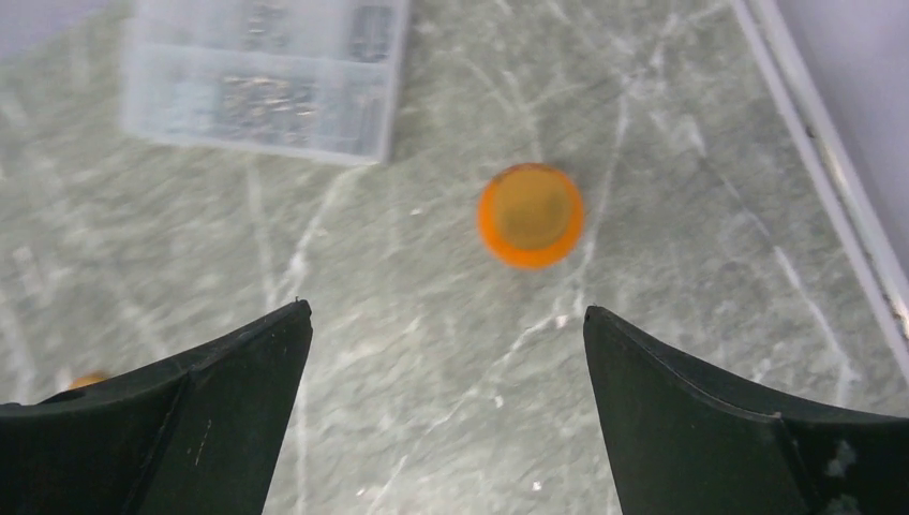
The gap between the jaw tips and the orange cap at (532, 203) is about 9.4 centimetres.
